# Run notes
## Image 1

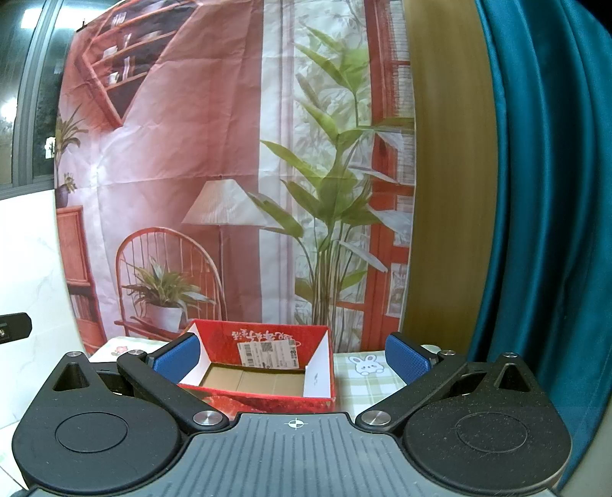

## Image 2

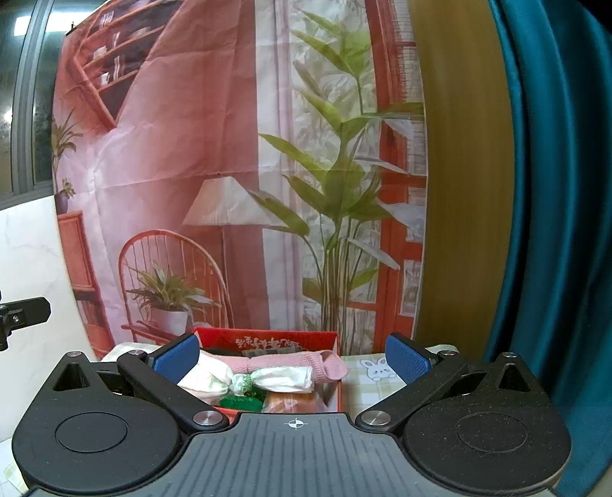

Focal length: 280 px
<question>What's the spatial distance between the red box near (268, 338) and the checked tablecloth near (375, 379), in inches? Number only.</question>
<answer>10.2</answer>
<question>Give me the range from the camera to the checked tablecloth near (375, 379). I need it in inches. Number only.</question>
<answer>23.2</answer>
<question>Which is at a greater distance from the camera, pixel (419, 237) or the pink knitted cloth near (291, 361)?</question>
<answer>pixel (419, 237)</answer>
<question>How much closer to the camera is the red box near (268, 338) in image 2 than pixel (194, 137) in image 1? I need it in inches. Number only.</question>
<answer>4.9</answer>
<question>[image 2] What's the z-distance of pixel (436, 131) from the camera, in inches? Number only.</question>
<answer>21.8</answer>
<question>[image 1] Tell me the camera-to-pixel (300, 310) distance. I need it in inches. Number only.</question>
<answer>31.1</answer>
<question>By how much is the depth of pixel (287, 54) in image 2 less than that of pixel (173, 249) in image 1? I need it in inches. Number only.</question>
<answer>9.9</answer>
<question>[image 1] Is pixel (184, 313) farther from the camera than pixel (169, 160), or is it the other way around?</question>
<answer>pixel (184, 313)</answer>
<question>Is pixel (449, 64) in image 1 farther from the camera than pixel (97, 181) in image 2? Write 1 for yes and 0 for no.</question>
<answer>0</answer>
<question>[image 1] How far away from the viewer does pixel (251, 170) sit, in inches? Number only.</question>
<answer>27.9</answer>
